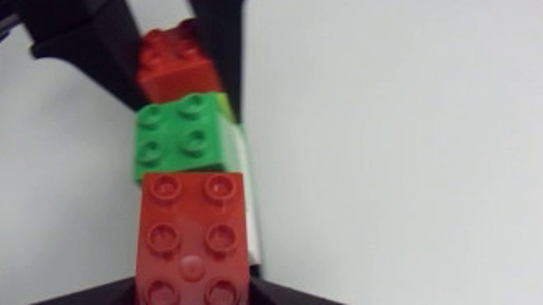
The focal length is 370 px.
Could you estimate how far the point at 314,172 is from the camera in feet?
0.823

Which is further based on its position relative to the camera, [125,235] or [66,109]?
[66,109]

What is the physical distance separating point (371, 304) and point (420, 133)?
0.129 metres

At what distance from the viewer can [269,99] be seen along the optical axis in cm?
29.3

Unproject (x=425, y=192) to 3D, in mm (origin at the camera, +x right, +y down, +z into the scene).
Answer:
(104, 24, 235)

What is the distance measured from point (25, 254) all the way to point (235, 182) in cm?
22.1

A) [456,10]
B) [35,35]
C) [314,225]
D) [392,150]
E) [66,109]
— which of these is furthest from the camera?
[456,10]

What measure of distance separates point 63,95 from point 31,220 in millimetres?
140

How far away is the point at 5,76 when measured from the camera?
1.223 ft

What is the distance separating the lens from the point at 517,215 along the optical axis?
0.217m

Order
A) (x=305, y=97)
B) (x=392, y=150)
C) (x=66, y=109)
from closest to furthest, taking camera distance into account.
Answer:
(x=392, y=150)
(x=305, y=97)
(x=66, y=109)

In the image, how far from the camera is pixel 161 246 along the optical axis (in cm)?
9.9

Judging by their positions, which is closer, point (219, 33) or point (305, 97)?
point (219, 33)

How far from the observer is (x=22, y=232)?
24.2 cm

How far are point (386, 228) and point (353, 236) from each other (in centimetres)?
2.2

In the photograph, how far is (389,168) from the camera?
0.812 feet

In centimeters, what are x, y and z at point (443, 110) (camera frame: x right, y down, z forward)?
(13.7, -3.5, 27.2)

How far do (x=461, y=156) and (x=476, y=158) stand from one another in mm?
13

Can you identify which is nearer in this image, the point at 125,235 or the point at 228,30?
the point at 228,30

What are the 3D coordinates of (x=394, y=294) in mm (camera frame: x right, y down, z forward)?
(75, 80, 199)

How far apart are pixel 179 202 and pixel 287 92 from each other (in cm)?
20.2

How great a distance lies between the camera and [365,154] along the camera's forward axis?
0.839 ft

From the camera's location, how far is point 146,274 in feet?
0.309
